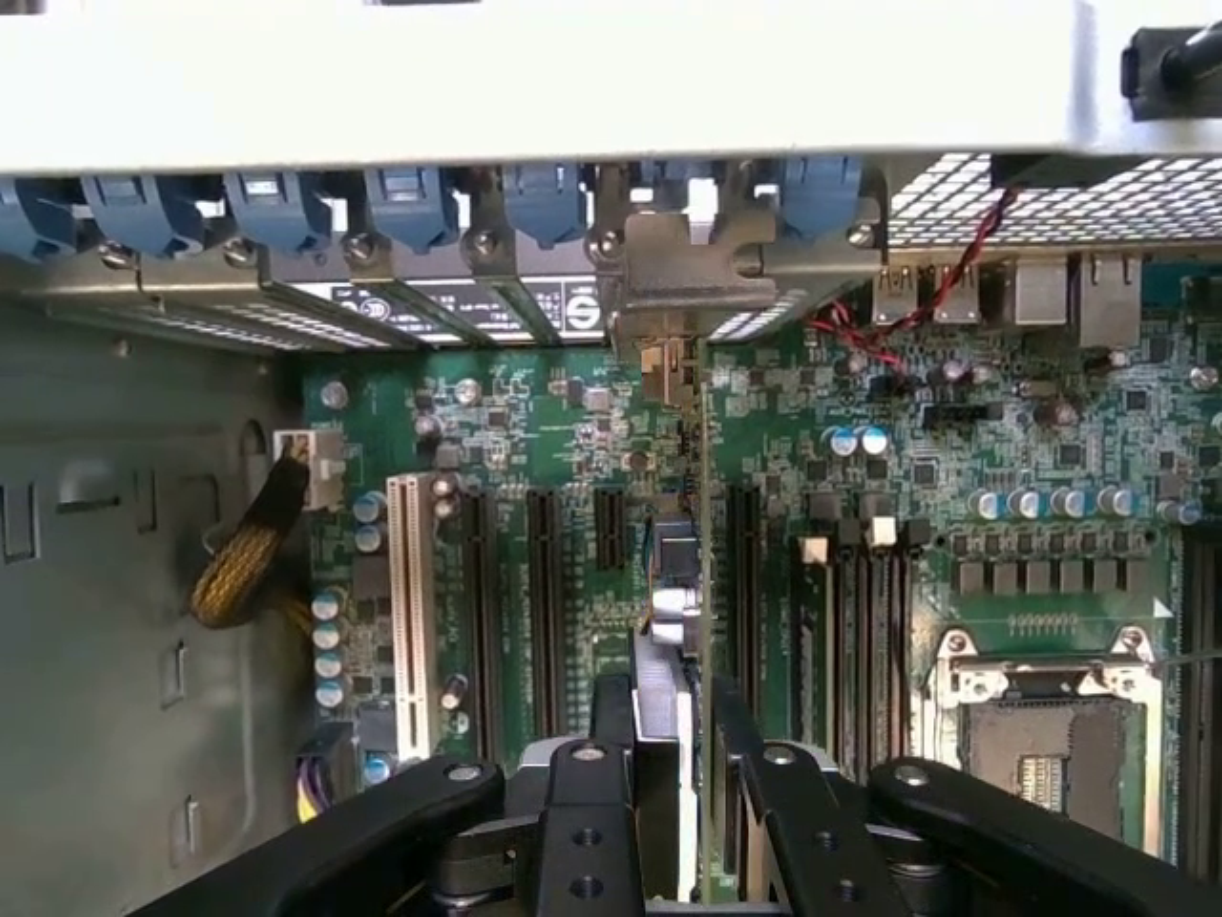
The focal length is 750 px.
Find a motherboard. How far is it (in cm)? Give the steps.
Pixel: (951, 520)
Edges: (314, 561), (1184, 561)
Apparent size = 1184 − 314 = 870 px
Real size ≈ 27.5 cm
Depth = focal length × real size / apparent size = 750 × 27.5 / 870 = 23.7 cm
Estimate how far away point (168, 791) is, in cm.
17.5
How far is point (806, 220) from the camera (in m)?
0.11
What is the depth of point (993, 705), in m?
0.23
